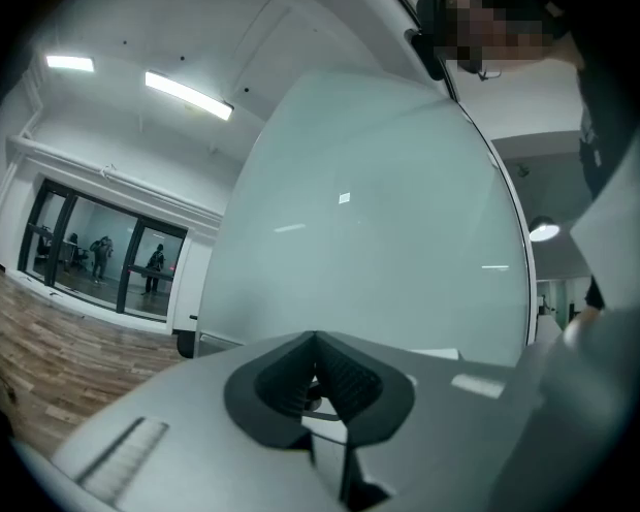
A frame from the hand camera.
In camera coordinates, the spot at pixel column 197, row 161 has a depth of 192.0 centimeters.
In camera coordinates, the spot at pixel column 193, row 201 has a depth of 189.9 centimeters.
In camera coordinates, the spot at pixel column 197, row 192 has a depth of 196.0 centimeters.
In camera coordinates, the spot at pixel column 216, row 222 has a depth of 218.1 centimeters.
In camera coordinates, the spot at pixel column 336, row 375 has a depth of 7.6 centimeters.
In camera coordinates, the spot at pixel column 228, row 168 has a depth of 234.1 centimeters.
